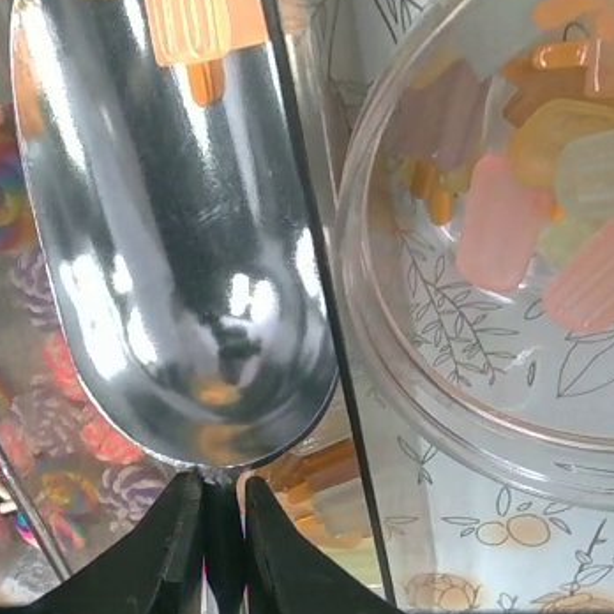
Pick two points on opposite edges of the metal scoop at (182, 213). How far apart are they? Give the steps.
Physical size: about 5.5 cm
Endpoints: (41, 241), (309, 189)
Size in the image = sqrt((309 - 41)^2 + (241 - 189)^2) = 273 px
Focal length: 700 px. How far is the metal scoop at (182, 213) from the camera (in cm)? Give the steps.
Distance from the camera = focal length * physical size / size in the image = 700 * 5.5 / 273 = 14.1 cm
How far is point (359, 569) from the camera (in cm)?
21.9
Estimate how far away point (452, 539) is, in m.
0.206
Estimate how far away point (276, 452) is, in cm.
13.9
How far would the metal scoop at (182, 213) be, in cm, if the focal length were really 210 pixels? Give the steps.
Distance from the camera = focal length * physical size / size in the image = 210 * 5.5 / 273 = 4.2 cm
